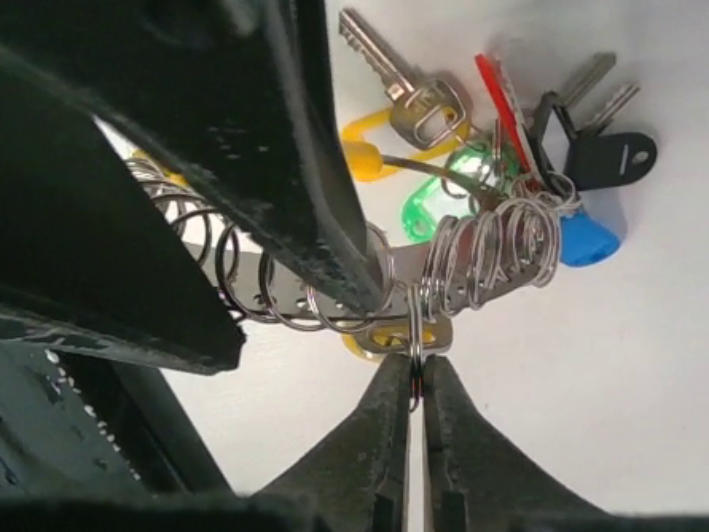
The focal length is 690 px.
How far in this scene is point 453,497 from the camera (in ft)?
0.24

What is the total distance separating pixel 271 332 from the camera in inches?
11.73

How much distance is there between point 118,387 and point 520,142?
22.7 centimetres

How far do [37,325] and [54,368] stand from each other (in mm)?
249

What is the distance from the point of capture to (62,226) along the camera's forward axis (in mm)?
93

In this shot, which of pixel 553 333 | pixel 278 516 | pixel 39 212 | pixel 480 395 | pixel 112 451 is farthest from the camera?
pixel 112 451

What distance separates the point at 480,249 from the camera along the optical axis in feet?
0.46

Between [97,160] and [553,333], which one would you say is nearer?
[97,160]

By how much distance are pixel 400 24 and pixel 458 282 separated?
113 mm

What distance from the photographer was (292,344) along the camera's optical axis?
30.0cm

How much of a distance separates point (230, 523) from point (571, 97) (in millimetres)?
218

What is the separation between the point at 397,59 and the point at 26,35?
0.19 m

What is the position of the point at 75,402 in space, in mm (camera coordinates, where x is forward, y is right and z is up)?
(327, -127, -63)

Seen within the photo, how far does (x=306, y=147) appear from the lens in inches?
2.76

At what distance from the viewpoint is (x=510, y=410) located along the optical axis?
1.021 feet

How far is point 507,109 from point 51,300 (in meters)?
0.17

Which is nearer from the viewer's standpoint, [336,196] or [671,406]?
[336,196]

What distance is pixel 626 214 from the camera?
0.25m

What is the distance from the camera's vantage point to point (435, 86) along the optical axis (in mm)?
228

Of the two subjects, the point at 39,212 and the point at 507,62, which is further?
the point at 507,62

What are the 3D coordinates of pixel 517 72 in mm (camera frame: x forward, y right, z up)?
(224, 54, 64)

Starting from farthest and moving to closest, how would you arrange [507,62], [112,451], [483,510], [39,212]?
[112,451] > [507,62] > [39,212] > [483,510]

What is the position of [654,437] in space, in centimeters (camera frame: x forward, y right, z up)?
(31.4, 14.5, -8.3)
